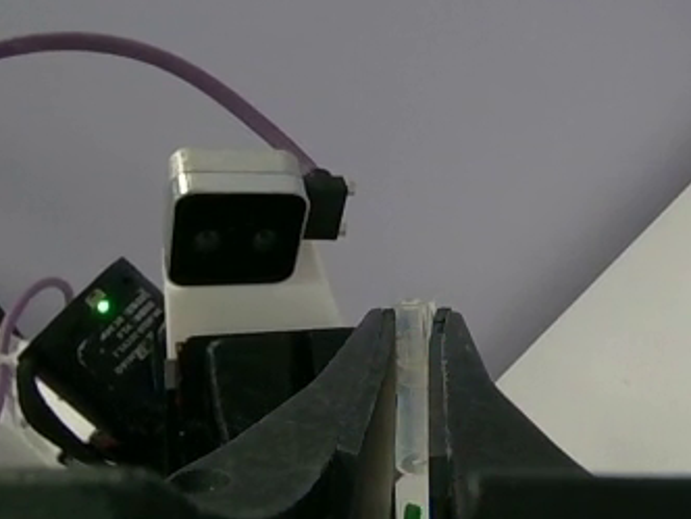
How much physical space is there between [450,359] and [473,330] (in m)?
0.765

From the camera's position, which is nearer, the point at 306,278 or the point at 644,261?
the point at 306,278

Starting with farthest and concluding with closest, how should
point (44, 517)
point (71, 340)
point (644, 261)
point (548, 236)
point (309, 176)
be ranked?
point (548, 236), point (644, 261), point (71, 340), point (309, 176), point (44, 517)

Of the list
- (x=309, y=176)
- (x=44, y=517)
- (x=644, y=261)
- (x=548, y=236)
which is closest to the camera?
(x=44, y=517)

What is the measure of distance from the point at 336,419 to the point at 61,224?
0.702 m

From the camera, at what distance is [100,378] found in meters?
0.312

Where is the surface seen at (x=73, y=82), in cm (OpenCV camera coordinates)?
(-23.4, -15.4, 73.6)

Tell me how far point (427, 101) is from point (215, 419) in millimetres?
632

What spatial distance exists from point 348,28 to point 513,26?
6.97 inches

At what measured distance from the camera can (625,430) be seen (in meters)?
0.621

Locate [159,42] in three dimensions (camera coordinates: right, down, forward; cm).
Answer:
(-16.9, -19.9, 76.5)

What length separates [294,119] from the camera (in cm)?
80.2

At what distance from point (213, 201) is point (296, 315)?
0.155 ft

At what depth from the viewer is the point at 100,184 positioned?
2.468 feet

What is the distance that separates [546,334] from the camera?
837 mm

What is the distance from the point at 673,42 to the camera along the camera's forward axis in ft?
2.890

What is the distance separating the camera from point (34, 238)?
2.450ft

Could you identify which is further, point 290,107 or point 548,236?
point 548,236

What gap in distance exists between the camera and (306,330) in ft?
0.856

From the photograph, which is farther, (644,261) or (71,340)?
(644,261)

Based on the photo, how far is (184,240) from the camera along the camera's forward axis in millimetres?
257

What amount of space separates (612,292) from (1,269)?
566mm

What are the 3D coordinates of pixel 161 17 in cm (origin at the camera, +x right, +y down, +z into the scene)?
(-16.7, -22.1, 76.1)
